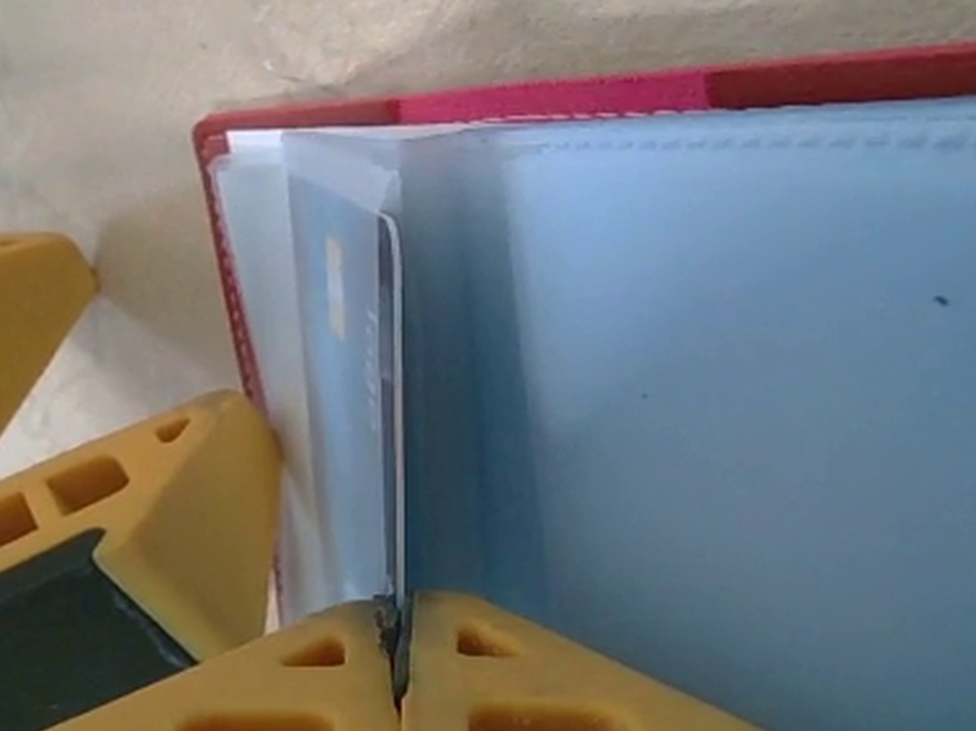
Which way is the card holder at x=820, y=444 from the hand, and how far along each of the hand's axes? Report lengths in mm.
31 mm to the right, then 27 mm up, then 5 mm back
